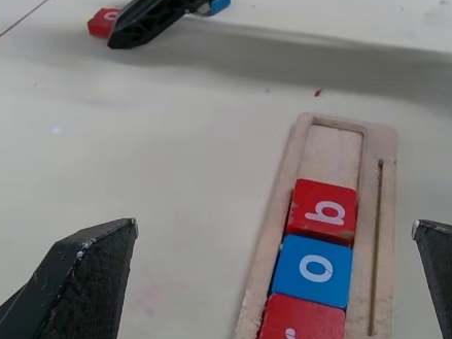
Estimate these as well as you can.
Measured across, the blue block at (313, 270) comes to 30 mm.
The vector from the blue block at (313, 270) to the long pale wooden tray at (332, 150) has a length of 89 mm.
From the camera's viewpoint, the farther of the long pale wooden tray at (332, 150) and the blue block at (313, 270) is the long pale wooden tray.
